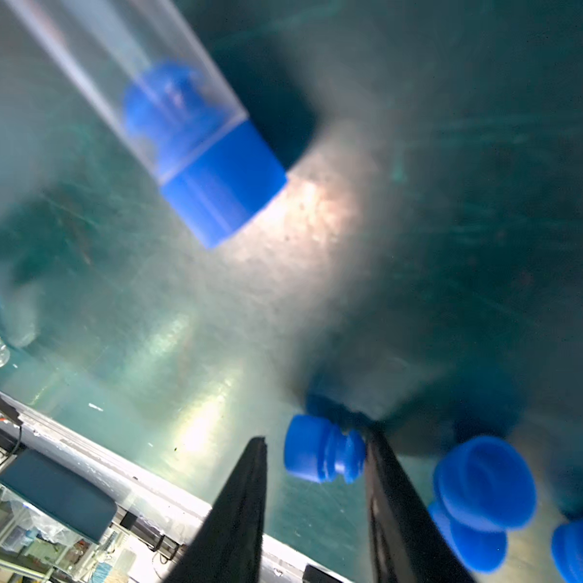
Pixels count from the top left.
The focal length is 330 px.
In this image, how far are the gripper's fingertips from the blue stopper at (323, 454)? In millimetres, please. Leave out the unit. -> 10
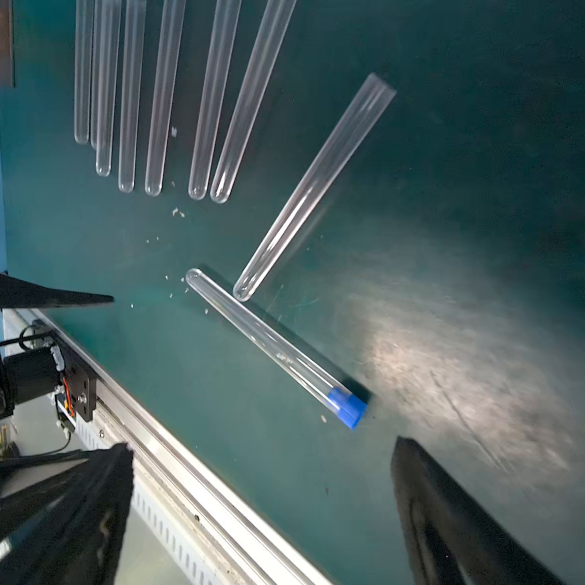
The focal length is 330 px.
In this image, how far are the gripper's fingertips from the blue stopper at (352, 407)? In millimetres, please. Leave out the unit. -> 113
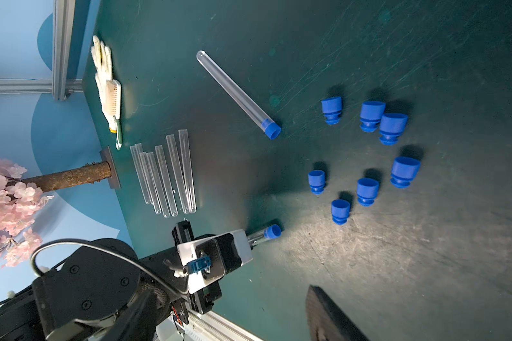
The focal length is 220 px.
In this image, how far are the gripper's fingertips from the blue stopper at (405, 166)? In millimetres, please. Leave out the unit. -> 155
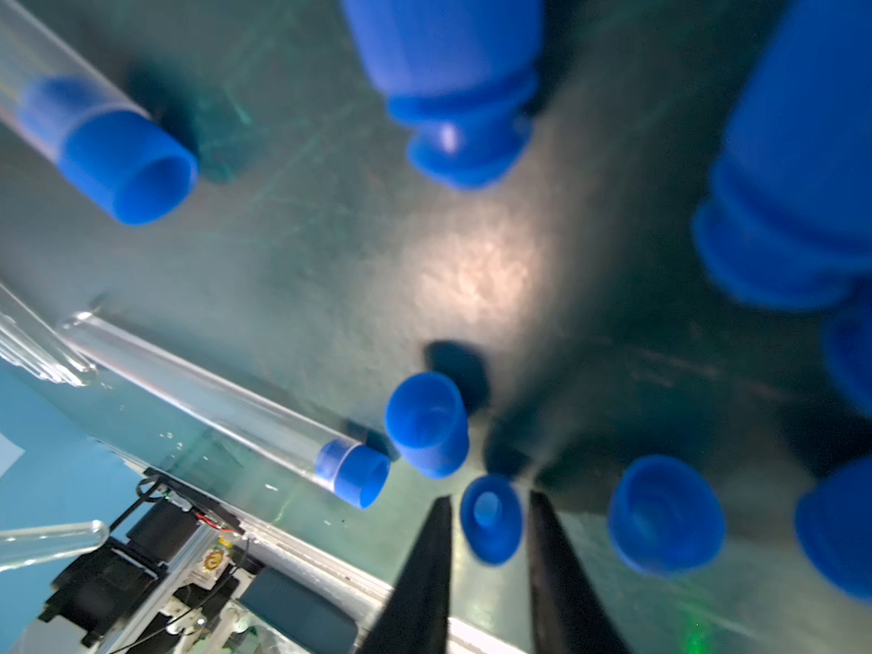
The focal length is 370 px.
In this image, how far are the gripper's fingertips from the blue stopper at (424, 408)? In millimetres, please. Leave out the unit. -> 43
